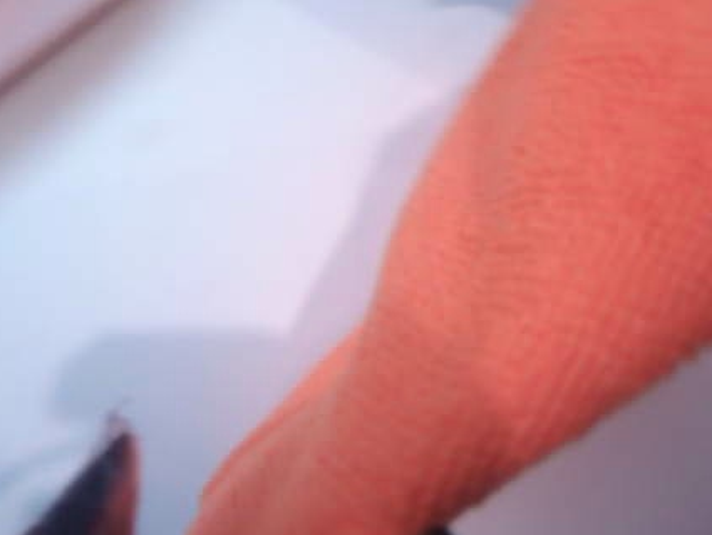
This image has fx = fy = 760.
Where is the orange cloth at (635,180) left-right relative to the gripper fingers, and how far? -> Should be 50 mm to the right.
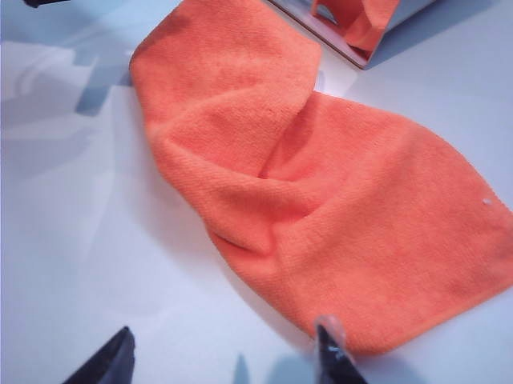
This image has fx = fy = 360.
Where is the orange cloth at (341,208) left-right relative to the gripper fingers, and how far? -> Should be 52 mm to the right.
